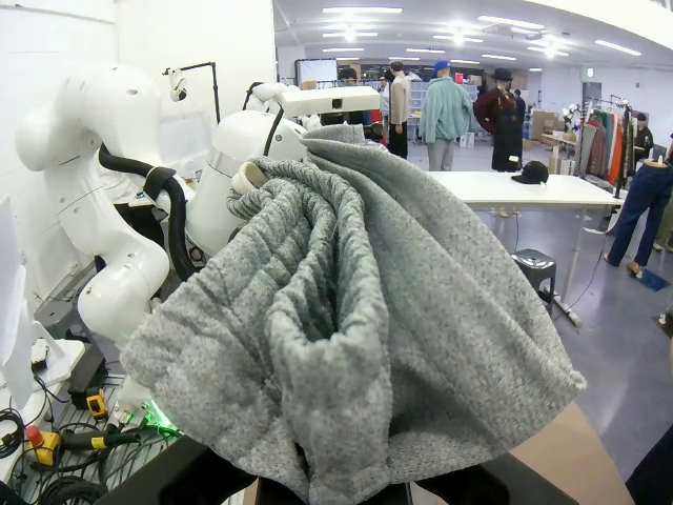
the surface at (17, 183) or the surface at (45, 418) in front: surface at (45, 418)
sensor-to-surface at (486, 192) distance (feet): 6.1
deeper object, the surface at (633, 240) vs the surface at (604, 424): surface at (633, 240)
camera range to the surface at (137, 287) (feet): 2.1
the surface at (612, 156) camera range (feet): 12.2
